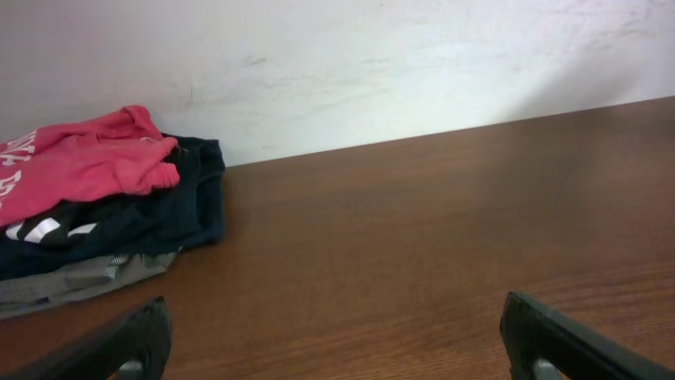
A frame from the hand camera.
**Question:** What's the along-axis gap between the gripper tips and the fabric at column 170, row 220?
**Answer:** 9.9 inches

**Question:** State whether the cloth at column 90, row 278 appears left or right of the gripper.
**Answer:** Left

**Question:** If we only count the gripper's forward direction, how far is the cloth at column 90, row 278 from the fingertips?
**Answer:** 8.0 inches

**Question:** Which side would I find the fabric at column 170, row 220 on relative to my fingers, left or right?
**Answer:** Left

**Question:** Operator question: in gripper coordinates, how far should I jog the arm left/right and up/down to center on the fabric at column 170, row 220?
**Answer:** 7.3 inches left, 4.8 inches down

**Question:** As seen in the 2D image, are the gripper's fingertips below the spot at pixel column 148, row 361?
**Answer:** No

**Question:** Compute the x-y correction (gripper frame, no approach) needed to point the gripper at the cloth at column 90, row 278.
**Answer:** 10.1 inches left, 6.4 inches down

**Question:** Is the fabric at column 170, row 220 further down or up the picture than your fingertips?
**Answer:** Up

